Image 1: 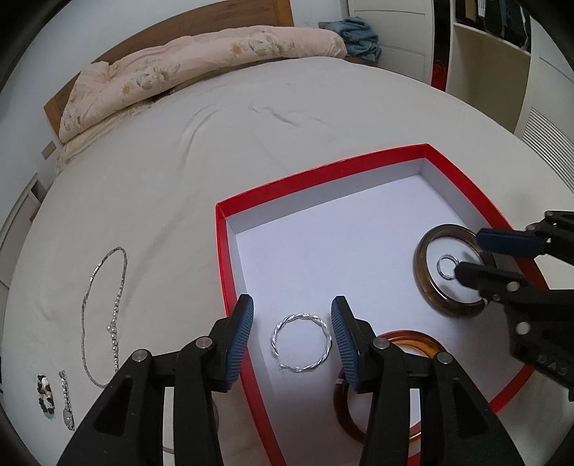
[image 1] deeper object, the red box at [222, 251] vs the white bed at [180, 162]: white bed
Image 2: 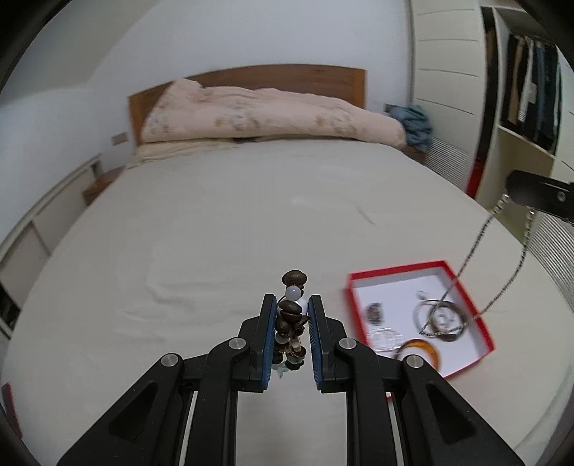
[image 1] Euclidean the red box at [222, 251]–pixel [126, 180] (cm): 32.7
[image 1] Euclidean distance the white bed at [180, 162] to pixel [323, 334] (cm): 31.2
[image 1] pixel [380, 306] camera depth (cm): 13.5
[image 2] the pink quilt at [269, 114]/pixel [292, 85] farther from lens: pixel [292, 85]
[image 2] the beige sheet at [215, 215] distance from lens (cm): 56.7
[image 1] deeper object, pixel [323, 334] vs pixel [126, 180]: pixel [126, 180]
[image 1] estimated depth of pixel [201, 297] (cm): 15.8
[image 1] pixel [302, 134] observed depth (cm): 28.3
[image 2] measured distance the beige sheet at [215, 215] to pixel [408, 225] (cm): 51.1
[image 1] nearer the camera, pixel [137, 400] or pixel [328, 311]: pixel [137, 400]
